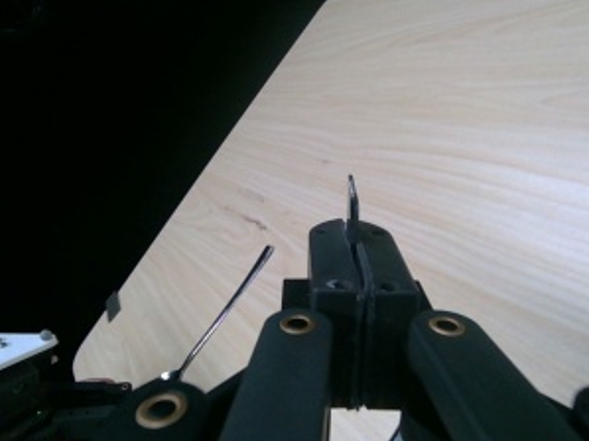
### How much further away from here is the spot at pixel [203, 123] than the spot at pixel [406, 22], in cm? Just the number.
70.9

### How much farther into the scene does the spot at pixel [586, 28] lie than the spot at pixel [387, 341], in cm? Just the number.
19.7

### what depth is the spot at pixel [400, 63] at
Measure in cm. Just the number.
39.6

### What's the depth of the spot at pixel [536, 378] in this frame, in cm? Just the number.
19.2

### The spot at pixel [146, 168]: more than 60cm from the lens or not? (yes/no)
Yes.

